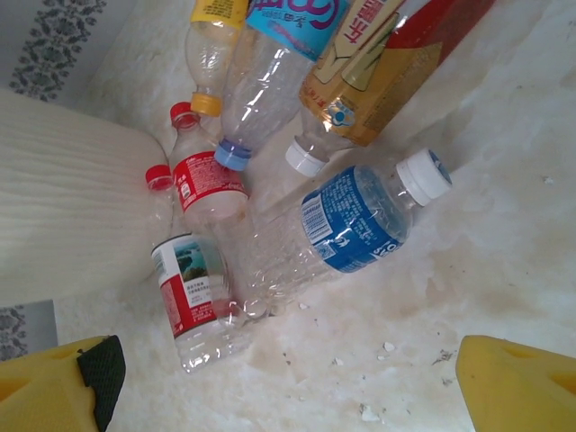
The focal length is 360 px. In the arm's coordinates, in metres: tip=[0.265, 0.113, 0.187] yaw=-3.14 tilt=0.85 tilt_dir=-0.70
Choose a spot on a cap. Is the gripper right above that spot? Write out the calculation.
Cap: at (425, 177)
Going straight down, the gripper lands at: (469, 286)
Error right in the image ≈ -0.010 m
Error up in the image ≈ 0.066 m
Image right, in the arm's axes = (cos(yaw), sin(yaw)) = (cos(-3.14), sin(-3.14)) = (-1.000, -0.002)
Image up, in the arm's axes = (-sin(yaw), cos(yaw)) = (0.002, -1.000)
Move = error right × image right + error up × image up = -0.010 × (-1.000, -0.002) + 0.066 × (0.002, -1.000) = (0.010, -0.066) m
Goal = tip + move = (0.265, 0.113) + (0.010, -0.066) = (0.275, 0.047) m
Length of the move = √(0.010² + (-0.066)²) = 0.067 m
Lined up (within 0.02 m)? 0.067 ≥ 0.02, so no
